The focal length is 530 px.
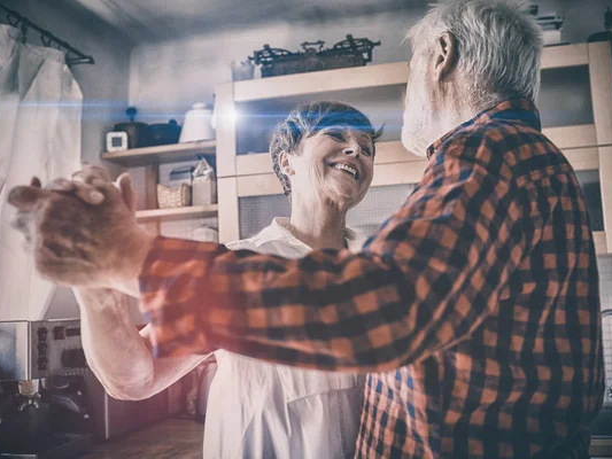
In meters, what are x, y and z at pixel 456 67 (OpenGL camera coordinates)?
(0.22, 0.24, -0.77)

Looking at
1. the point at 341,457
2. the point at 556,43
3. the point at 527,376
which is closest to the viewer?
the point at 527,376

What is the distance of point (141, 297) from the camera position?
468 mm

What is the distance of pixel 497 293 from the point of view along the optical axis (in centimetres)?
50

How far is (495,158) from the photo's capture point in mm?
522

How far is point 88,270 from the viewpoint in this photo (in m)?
0.49

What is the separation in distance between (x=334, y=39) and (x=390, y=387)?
2610 millimetres

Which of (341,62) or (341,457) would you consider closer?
(341,457)

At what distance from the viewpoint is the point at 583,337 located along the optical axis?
645mm

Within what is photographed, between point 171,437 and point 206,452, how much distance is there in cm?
120

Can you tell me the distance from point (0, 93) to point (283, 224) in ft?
4.87

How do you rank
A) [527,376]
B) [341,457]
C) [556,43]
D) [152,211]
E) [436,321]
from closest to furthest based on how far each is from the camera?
[436,321], [527,376], [341,457], [556,43], [152,211]

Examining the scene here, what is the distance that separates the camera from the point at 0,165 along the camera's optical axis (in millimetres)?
2148

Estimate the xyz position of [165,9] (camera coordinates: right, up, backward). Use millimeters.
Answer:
(-761, 1196, -2887)

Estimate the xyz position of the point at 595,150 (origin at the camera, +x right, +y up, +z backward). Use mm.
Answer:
(1254, 341, -2259)

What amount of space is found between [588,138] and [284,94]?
54.5 inches

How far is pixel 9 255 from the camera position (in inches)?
87.2

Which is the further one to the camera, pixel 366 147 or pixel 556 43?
pixel 556 43

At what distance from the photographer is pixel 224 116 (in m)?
2.65

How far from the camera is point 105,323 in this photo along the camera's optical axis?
81 centimetres

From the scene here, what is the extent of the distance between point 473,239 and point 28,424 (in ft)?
6.44

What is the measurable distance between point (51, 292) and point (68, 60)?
3.92 ft

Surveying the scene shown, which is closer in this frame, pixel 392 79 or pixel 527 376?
pixel 527 376
